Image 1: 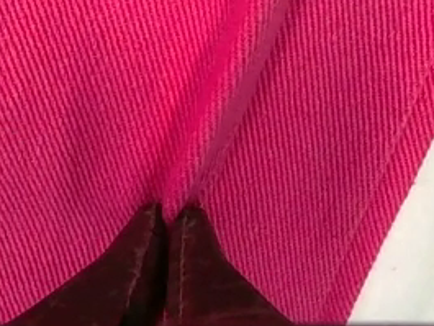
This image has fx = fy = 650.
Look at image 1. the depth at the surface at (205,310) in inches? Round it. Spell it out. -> Three inches
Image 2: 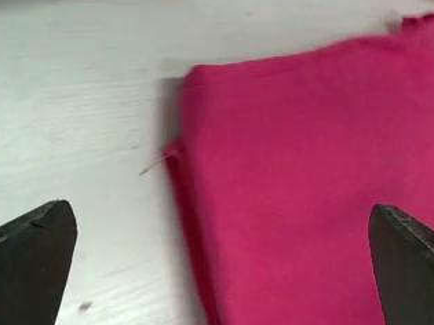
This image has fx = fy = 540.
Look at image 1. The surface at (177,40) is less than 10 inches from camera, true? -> Yes
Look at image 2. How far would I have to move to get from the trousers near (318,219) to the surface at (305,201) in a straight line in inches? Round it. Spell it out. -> One inch
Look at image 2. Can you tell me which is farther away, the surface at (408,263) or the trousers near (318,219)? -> The trousers near (318,219)
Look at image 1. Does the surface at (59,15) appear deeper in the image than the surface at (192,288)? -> Yes
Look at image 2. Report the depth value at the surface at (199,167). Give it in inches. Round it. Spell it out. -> Fourteen inches
